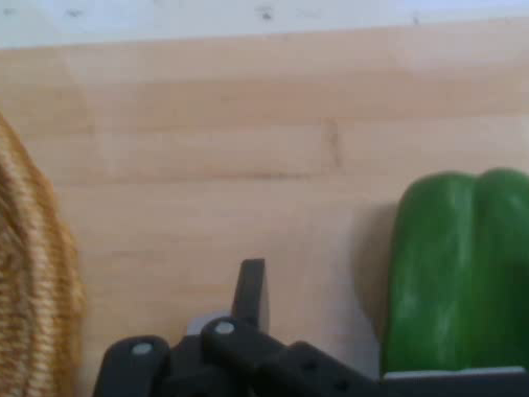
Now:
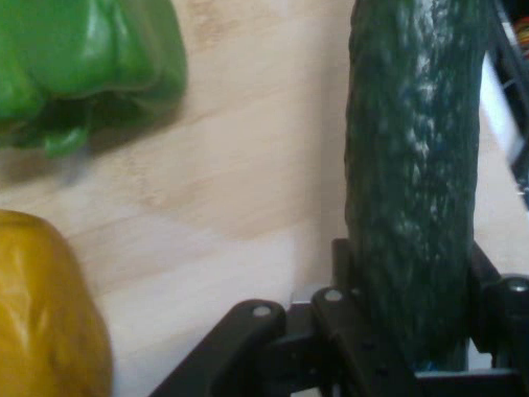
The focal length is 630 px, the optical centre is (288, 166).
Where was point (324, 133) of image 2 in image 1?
out of view
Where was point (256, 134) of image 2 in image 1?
out of view
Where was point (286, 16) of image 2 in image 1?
out of view
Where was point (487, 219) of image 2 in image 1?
out of view
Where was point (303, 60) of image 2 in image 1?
out of view
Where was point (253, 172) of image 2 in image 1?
out of view
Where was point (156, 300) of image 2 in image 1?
out of view
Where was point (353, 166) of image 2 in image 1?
out of view
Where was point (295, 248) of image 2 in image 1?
out of view
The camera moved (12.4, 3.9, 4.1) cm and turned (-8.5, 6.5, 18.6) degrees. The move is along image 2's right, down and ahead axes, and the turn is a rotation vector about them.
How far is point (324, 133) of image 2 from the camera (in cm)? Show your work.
Same point in image 1: out of view, so can't triangulate
Estimated depth: about 22.6 cm
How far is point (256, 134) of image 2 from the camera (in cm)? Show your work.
Same point in image 1: out of view, so can't triangulate
Estimated depth: about 22.7 cm
